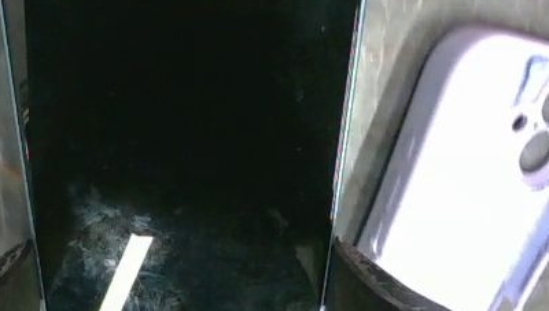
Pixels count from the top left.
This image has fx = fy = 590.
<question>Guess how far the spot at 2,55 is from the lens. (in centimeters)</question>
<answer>About 12.2 centimeters</answer>
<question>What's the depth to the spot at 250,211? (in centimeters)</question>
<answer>About 13.2 centimeters</answer>
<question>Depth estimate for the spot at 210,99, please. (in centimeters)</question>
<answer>About 12.0 centimeters</answer>
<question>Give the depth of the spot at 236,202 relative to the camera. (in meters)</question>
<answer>About 0.131 meters</answer>
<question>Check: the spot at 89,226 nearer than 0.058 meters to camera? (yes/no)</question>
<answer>No</answer>
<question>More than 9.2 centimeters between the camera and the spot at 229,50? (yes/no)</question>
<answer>Yes</answer>
